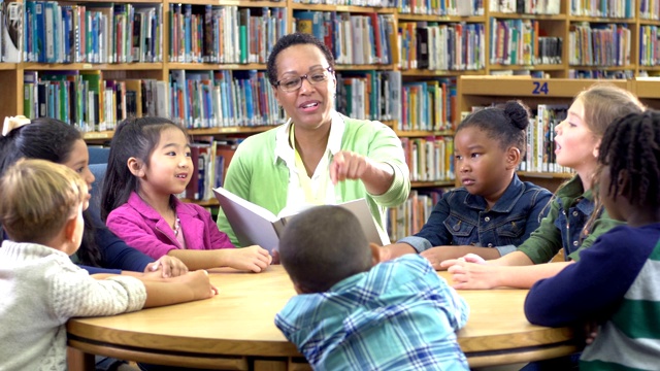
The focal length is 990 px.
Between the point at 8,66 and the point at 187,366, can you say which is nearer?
the point at 187,366

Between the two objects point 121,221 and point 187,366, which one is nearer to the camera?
point 187,366

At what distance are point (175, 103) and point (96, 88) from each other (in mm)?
454

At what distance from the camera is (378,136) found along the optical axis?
2984 mm

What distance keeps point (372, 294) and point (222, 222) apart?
142 centimetres

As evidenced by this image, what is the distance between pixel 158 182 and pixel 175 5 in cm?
268

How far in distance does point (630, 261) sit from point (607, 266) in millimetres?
40

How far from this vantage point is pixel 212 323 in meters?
1.85

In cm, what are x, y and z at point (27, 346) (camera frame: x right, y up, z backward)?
(-57, -30, -186)

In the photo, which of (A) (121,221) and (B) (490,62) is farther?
(B) (490,62)

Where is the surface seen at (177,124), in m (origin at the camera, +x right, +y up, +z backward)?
(-0.44, 0.18, -2.85)

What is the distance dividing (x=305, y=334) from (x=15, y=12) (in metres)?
3.25

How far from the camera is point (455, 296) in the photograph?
1766 mm

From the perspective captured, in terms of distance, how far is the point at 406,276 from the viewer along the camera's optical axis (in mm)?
1675

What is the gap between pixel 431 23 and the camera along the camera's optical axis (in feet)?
21.7

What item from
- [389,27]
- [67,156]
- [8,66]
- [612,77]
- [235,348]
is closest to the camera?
[235,348]

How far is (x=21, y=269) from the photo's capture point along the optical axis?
1.83 m

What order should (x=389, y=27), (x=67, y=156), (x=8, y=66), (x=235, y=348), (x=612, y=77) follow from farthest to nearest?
(x=612, y=77) → (x=389, y=27) → (x=8, y=66) → (x=67, y=156) → (x=235, y=348)

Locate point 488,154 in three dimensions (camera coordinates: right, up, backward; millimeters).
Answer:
(455, 90, -2848)

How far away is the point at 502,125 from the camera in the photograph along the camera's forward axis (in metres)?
2.93

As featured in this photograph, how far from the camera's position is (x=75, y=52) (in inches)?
185

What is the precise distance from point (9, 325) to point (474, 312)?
34.5 inches

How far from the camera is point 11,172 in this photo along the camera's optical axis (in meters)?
1.91
